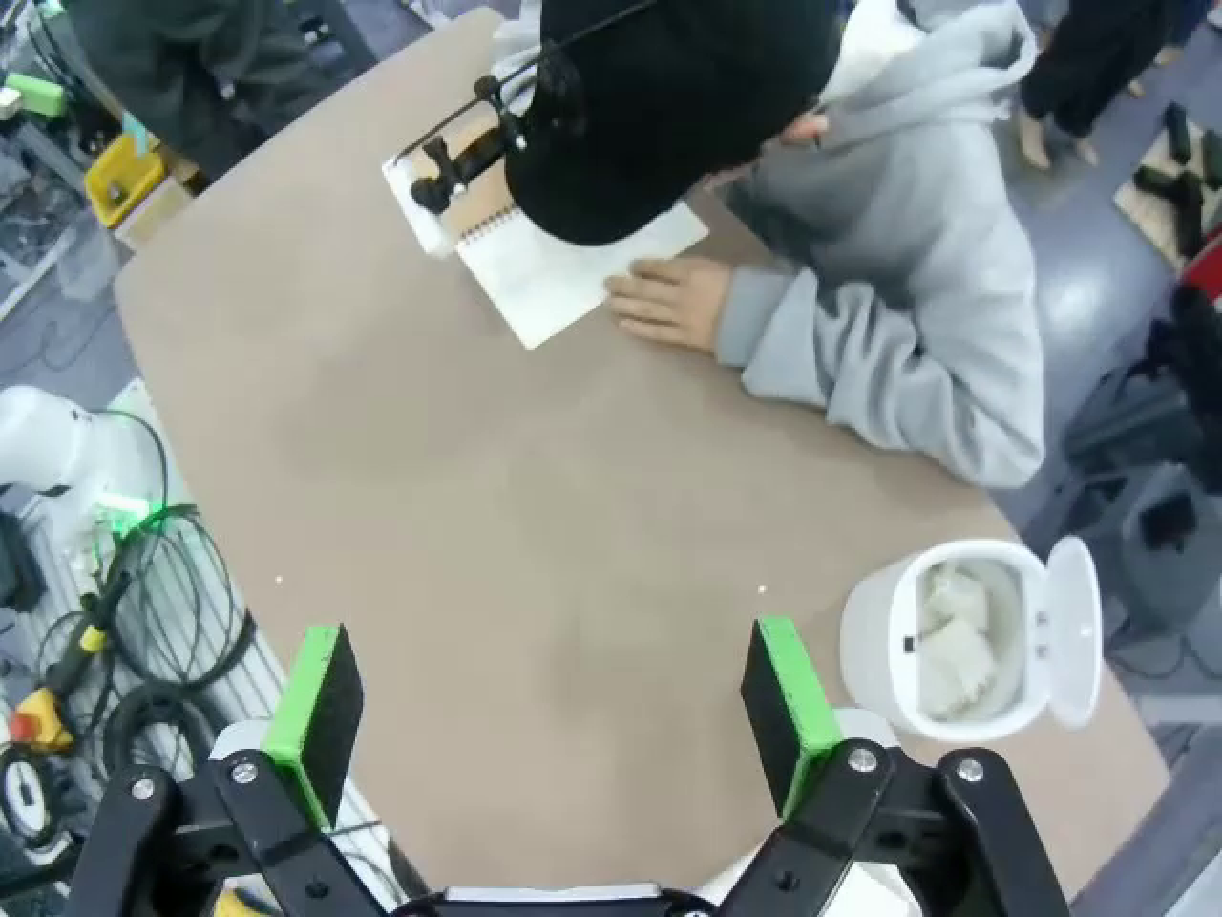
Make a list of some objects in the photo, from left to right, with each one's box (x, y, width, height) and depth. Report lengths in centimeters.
- yellow plastic container: [84, 134, 82, 93]; 166.0 cm
- white spiral notebook: [382, 157, 326, 193]; 63.8 cm
- white plastic bin: [840, 537, 264, 208]; 40.0 cm

